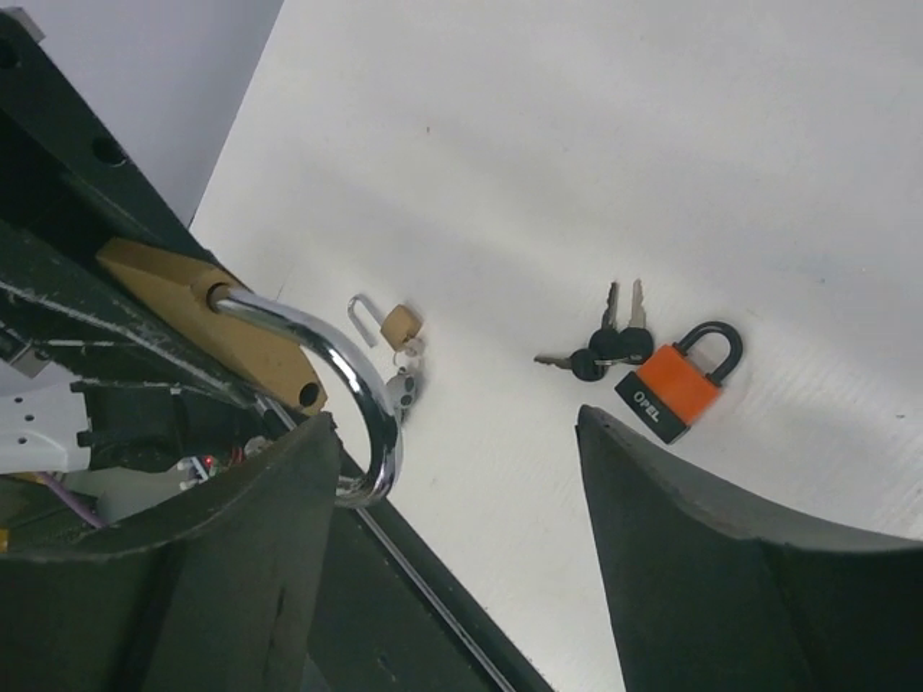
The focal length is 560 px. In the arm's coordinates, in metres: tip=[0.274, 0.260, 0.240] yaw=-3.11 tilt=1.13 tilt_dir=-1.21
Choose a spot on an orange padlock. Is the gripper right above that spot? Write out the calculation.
Orange padlock: pixel (675, 382)
Going straight down, the gripper lands at: (457, 419)
Gap right in the picture ≈ 0.004 m
Gap up in the picture ≈ 0.025 m
Picture right, in the arm's axes = (cos(yaw), sin(yaw)) = (cos(-3.11), sin(-3.11)) = (-1.000, -0.032)
Picture up, in the arm's axes = (-sin(yaw), cos(yaw)) = (0.032, -1.000)
Move = gap right × picture right + gap up × picture up = 0.004 × (-1.000, -0.032) + 0.025 × (0.032, -1.000) = (-0.003, -0.025) m
Target = tip + move = (0.274, 0.260) + (-0.003, -0.025) = (0.271, 0.235) m
Length of the move = √((-0.003)² + (-0.025)²) = 0.025 m
Lined up (within 0.02 m)? 0.025 ≥ 0.02, so no
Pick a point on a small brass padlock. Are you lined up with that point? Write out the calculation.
Small brass padlock: pixel (392, 323)
Going straight down, the gripper lands at: (457, 419)
Gap right in the picture ≈ -0.217 m
Gap up in the picture ≈ 0.085 m
Picture right, in the arm's axes = (cos(yaw), sin(yaw)) = (cos(-3.11), sin(-3.11)) = (-1.000, -0.032)
Picture up, in the arm's axes = (-sin(yaw), cos(yaw)) = (0.032, -1.000)
Move = gap right × picture right + gap up × picture up = -0.217 × (-1.000, -0.032) + 0.085 × (0.032, -1.000) = (0.220, -0.078) m
Target = tip + move = (0.274, 0.260) + (0.220, -0.078) = (0.494, 0.182) m
Length of the move = √(0.220² + (-0.078)²) = 0.233 m
Lined up (within 0.02 m)? 0.233 ≥ 0.02, so no
